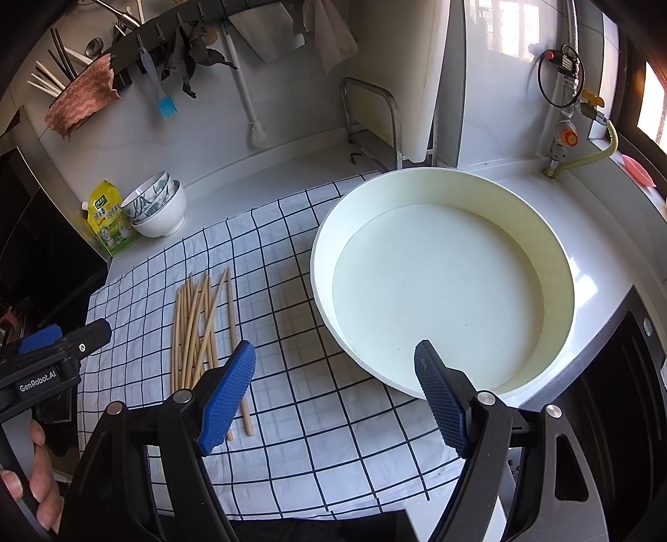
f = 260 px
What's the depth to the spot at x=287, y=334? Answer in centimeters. approx. 29.3 centimeters
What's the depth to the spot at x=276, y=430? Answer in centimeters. approx. 23.4 centimeters
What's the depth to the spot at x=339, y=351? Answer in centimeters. approx. 27.3 centimeters
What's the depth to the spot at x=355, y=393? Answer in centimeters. approx. 24.5 centimeters
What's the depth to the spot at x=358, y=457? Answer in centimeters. approx. 20.3 centimeters
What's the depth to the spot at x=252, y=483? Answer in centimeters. approx. 19.6 centimeters
